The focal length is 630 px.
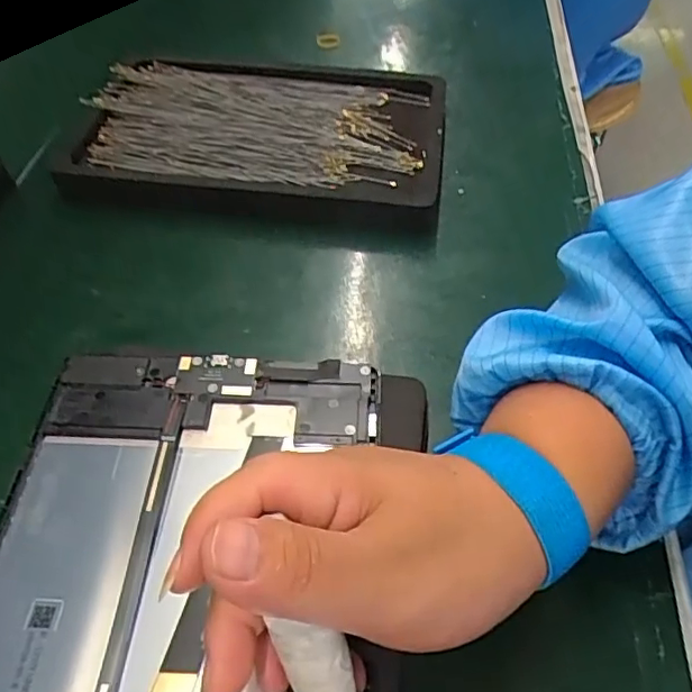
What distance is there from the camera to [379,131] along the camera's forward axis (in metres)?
0.45

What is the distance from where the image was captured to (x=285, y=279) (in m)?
0.37

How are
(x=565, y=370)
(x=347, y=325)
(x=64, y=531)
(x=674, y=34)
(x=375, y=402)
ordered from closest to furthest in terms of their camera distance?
(x=565, y=370) < (x=64, y=531) < (x=375, y=402) < (x=347, y=325) < (x=674, y=34)

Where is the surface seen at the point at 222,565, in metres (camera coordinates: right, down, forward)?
(-0.030, 0.053, 0.151)

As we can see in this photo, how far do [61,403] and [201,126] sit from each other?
25.5cm

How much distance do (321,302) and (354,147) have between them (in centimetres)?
13.5

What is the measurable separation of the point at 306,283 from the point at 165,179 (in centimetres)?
12.1

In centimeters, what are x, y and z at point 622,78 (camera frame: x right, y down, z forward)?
(45.5, -44.1, 102.8)

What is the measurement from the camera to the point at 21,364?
0.34 m

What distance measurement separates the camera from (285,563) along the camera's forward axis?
155mm

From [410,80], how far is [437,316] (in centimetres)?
24.2

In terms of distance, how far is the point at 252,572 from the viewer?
15.2 cm

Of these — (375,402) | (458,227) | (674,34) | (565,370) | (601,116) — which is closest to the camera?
(565,370)

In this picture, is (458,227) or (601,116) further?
(601,116)

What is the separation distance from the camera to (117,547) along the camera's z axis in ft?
0.79

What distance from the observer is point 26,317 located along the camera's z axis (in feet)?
1.18

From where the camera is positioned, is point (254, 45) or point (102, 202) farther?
point (254, 45)

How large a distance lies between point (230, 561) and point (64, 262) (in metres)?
0.29

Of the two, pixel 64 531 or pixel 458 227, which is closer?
pixel 64 531

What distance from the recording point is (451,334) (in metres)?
0.34

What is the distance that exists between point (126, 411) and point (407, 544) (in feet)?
0.53

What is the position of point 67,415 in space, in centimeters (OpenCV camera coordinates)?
(-12.3, 3.1, 27.7)

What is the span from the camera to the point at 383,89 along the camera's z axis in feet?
1.59
